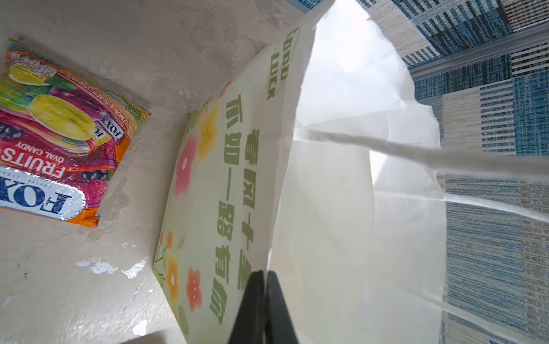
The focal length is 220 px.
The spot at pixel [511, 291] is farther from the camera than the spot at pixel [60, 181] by thirty-eight centimetres.
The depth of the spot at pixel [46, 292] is twenty-three centimetres.
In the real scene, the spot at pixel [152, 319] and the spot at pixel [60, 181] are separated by twenty centimetres, point to point.
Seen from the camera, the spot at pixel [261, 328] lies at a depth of seven centimetres.
